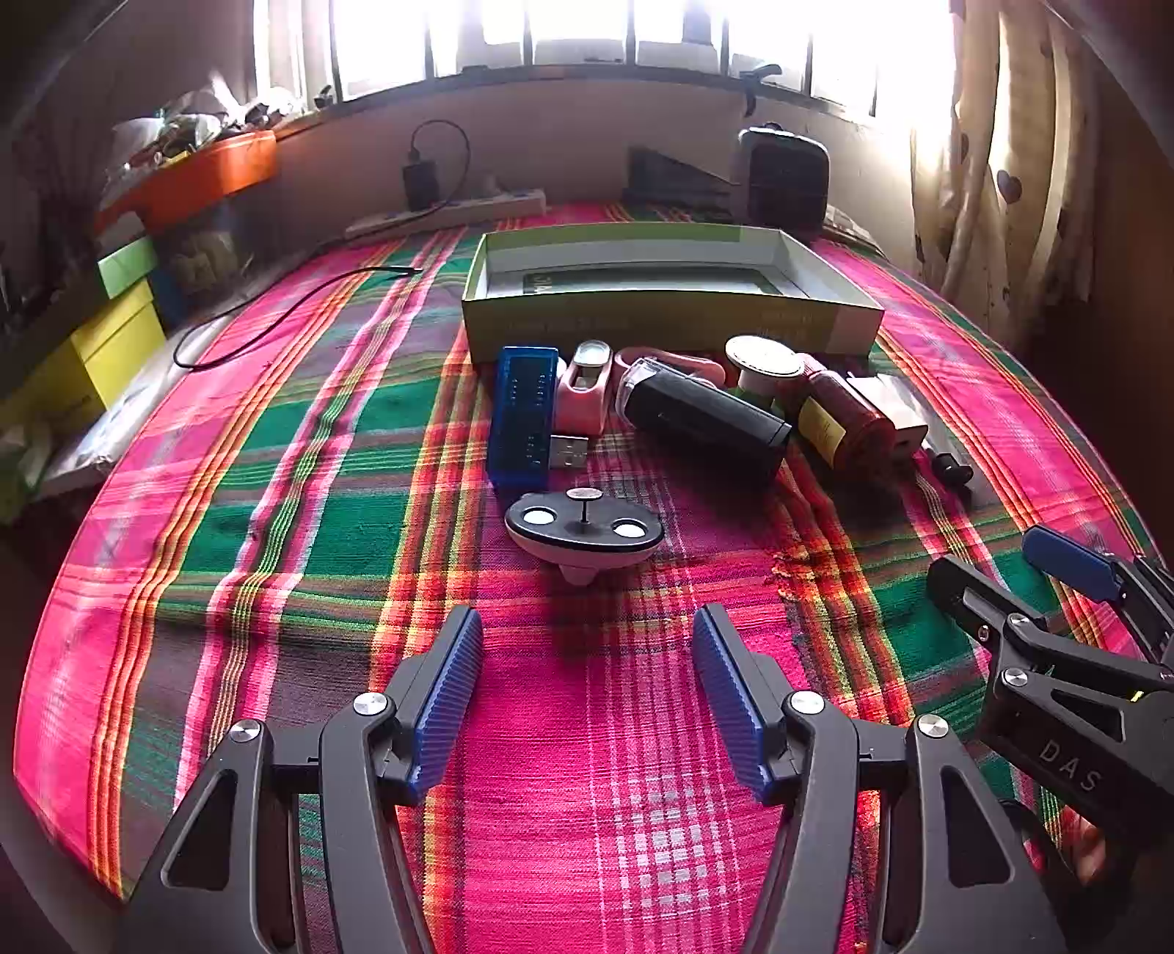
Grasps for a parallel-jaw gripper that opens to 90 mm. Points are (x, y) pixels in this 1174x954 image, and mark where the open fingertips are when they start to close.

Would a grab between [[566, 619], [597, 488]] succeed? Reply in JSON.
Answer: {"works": true}

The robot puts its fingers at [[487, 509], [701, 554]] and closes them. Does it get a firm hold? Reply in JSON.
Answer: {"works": true}

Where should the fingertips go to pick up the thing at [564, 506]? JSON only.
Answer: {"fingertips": [[477, 531], [696, 560]]}

